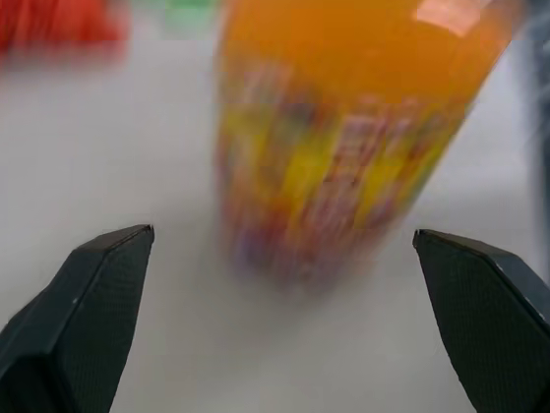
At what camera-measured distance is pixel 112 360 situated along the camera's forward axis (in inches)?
2.83

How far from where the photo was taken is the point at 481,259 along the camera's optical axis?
7.6cm

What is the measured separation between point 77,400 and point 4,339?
0.015m

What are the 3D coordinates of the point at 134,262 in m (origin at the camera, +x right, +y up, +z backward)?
(-0.032, -0.013, -0.085)

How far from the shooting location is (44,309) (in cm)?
5.9

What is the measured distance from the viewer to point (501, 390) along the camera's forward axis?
0.068 metres

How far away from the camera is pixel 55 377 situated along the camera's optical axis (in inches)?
2.18

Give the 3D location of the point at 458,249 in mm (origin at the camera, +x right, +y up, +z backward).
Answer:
(39, -9, -84)

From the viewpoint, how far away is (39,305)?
0.060 metres

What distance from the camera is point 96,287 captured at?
66 millimetres

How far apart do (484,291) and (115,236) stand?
7.7 cm

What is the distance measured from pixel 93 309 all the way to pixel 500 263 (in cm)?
7.4

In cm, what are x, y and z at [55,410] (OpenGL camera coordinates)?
(-3.5, -3.2, -5.8)

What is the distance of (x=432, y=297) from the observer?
9.6 centimetres

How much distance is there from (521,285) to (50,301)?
0.080m

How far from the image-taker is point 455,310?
0.277 ft
